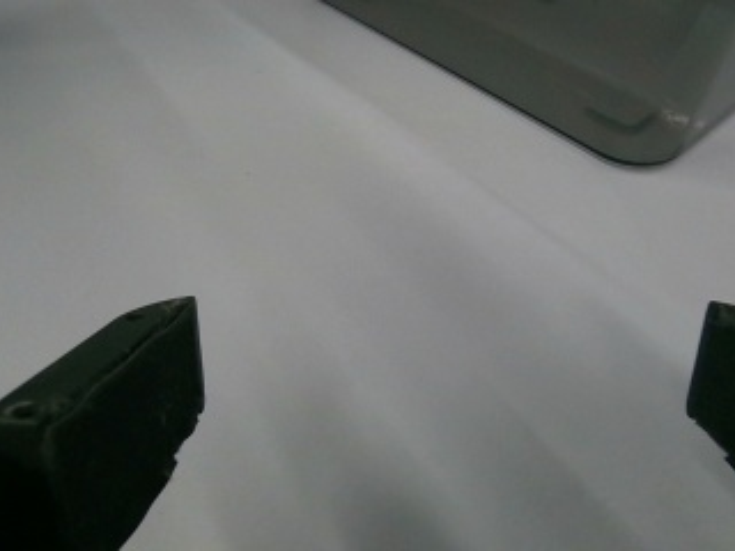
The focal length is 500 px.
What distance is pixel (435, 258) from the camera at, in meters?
0.16
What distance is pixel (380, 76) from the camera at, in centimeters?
23
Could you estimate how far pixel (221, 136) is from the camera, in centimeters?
22
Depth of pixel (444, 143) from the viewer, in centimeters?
20
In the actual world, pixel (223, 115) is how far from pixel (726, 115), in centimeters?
21
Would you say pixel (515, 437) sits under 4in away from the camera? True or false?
false
